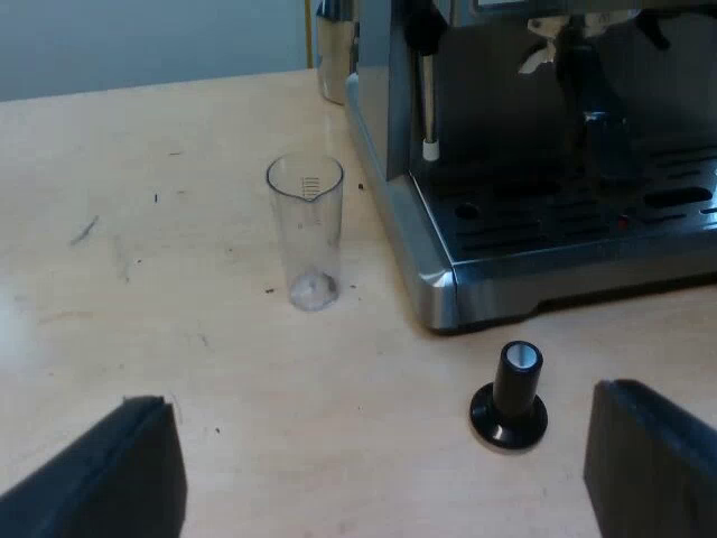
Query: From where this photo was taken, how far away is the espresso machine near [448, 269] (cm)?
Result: 47.3 cm
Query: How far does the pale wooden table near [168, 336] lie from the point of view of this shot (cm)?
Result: 50.2 cm
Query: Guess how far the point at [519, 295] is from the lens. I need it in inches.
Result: 19.1 in
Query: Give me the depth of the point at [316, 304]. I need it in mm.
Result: 517 mm
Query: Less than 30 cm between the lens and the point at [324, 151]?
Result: No
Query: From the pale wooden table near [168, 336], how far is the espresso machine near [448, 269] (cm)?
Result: 21.1 cm
